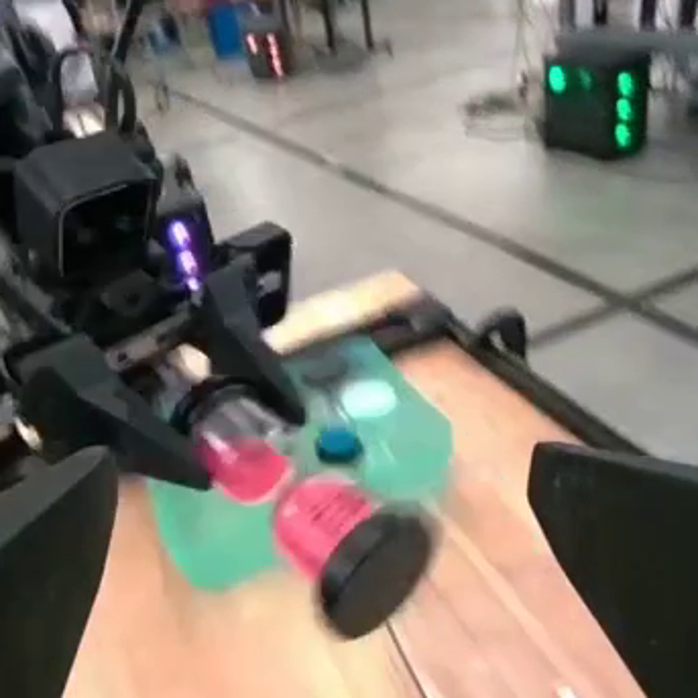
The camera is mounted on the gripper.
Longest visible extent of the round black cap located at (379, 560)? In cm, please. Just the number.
4.3
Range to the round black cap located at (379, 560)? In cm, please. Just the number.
20.3
